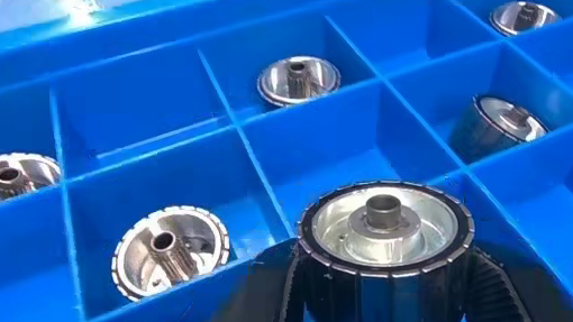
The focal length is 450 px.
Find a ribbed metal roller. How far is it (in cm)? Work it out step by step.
Position in the image: (385, 245)
Edge pixels: (303, 268), (467, 268)
Apparent size = 467 - 303 = 164 px
Real size ~ 3.1 cm
Distance = focal length * real size / apparent size = 450 * 3.1 / 164 = 8.5 cm
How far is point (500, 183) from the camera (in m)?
0.153
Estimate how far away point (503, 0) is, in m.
0.219
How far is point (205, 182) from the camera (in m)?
0.154
